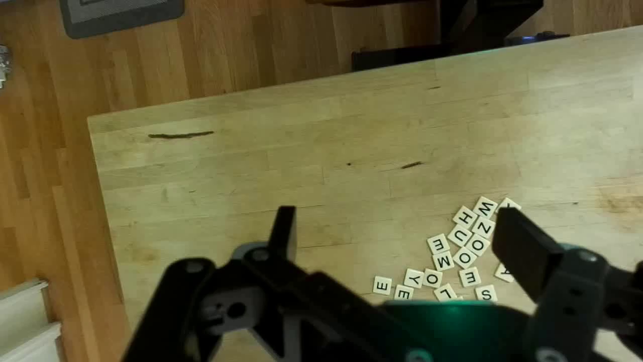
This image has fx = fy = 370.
> What's the depth to point x=227, y=59?
A. 2.245m
B. 1.125m
B
> Range to point x=418, y=83?
A. 0.382m
B. 2.268m
C. 0.692m
D. 1.252m
A
> Work out how much farther point x=61, y=164 lies from the camera than point x=427, y=35 does.
A. 0.130m
B. 0.258m
B
> Judging by depth only, is point x=155, y=255 nearer to the viewer than point x=46, y=59?
A. No
B. Yes
B
